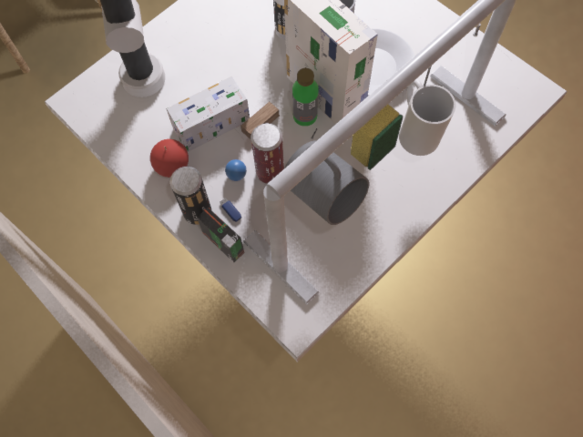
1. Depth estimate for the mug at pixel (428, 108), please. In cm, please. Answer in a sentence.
In camera coordinates, the mug at pixel (428, 108) has a depth of 107.1cm.
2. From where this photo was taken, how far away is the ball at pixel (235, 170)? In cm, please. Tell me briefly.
The camera depth at the ball at pixel (235, 170) is 116.5cm.
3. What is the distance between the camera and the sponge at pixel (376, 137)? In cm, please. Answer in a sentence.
In camera coordinates, the sponge at pixel (376, 137) has a depth of 88.5cm.
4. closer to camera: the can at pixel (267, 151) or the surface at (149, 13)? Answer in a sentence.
From the camera's viewpoint, the closer of the can at pixel (267, 151) and the surface at (149, 13) is the can at pixel (267, 151).
